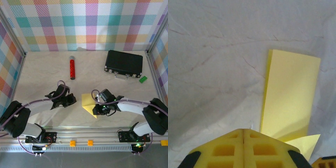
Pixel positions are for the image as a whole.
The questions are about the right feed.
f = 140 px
- Give me the range from the camera to the paper at pixel (290, 91).
A: 10.0 centimetres
B: 17.0 centimetres
- B
- From this vantage point, how far off is the point at (269, 33)?
A: 13.2 centimetres
B: 6.4 centimetres
C: 27.4 centimetres
- A
- Quick one: the point at (222, 140) or the point at (308, 50), which is farther out from the camera?
A: the point at (308, 50)
B: the point at (222, 140)
- A
- Which is closer to where the photo was taken from, the point at (208, 24) or the point at (307, 5)?
A: the point at (208, 24)
B: the point at (307, 5)
- A
- Could you tell me how far apart the paper at pixel (290, 91) and the point at (308, 50) really are?
A: 2.9 centimetres
B: 5.9 centimetres
C: 1.4 centimetres
- B
- How far does the camera sit from the point at (257, 133)?
A: 28.2 centimetres
B: 8.3 centimetres
C: 15.3 centimetres
- B
